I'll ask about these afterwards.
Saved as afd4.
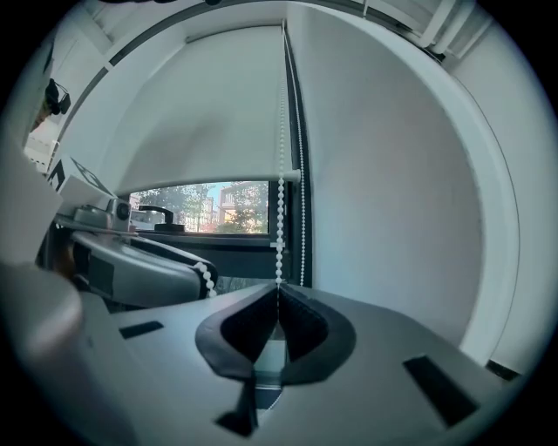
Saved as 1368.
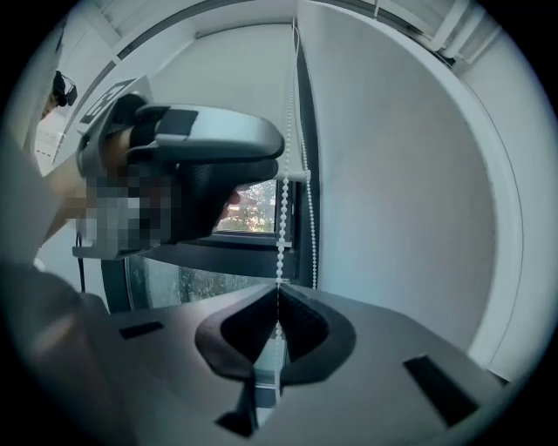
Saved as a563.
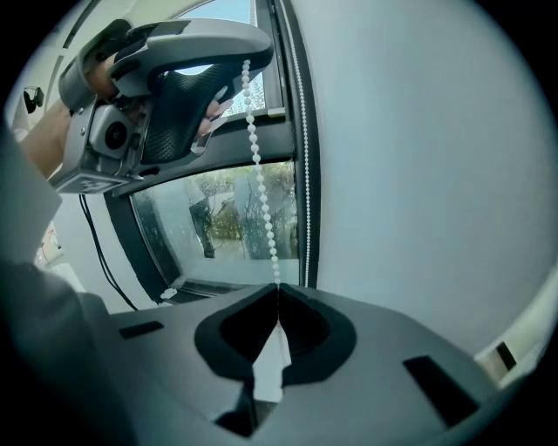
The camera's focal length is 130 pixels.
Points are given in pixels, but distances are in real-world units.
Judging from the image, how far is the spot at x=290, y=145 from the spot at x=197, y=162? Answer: 211 mm
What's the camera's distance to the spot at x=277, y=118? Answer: 214 mm
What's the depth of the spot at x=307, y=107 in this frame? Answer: 164 mm
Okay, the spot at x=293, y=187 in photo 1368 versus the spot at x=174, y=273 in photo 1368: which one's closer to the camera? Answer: the spot at x=293, y=187 in photo 1368
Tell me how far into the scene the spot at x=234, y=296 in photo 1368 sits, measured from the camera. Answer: 78 mm
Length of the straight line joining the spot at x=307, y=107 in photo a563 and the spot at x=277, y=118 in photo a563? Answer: 72 mm
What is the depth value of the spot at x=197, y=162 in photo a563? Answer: 257 mm
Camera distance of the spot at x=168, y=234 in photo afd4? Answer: 281 mm
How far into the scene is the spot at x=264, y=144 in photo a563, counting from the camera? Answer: 237 mm
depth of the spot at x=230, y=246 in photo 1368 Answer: 282 mm
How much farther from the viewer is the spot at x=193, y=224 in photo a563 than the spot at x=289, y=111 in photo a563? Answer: 157 mm
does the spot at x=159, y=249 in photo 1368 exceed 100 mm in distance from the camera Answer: yes
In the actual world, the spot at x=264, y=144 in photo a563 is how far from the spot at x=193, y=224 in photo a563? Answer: 313 mm
